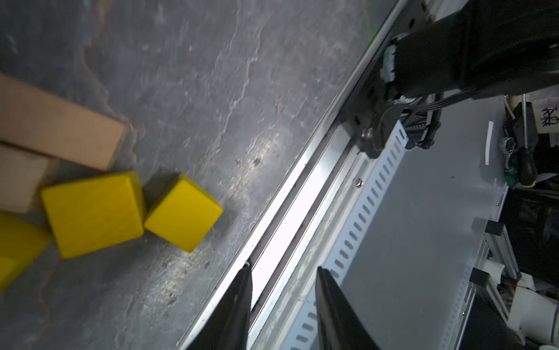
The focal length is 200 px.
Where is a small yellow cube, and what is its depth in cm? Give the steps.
Position in the image: (185, 213)
Opposite edges: (160, 198), (206, 233)
Span in the image = sqrt((206 - 160)**2 + (233 - 198)**2) = 58 px
Real span ~ 3.0 cm
Depth = focal length * real span / span in the image = 200 * 3.0 / 58 = 10.3 cm
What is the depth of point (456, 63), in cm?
16.1
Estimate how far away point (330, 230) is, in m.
0.199
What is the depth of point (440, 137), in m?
0.307
